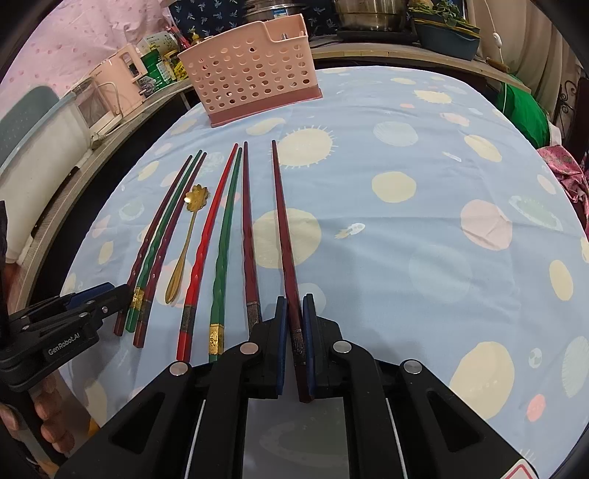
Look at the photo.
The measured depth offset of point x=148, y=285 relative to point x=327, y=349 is 9 centimetres.
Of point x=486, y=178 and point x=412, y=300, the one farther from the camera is point x=486, y=178.
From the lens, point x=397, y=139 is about 19 centimetres away.
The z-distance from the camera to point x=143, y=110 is 37 centimetres.
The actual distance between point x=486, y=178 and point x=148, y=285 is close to 31 centimetres.
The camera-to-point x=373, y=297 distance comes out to 12 centimetres.
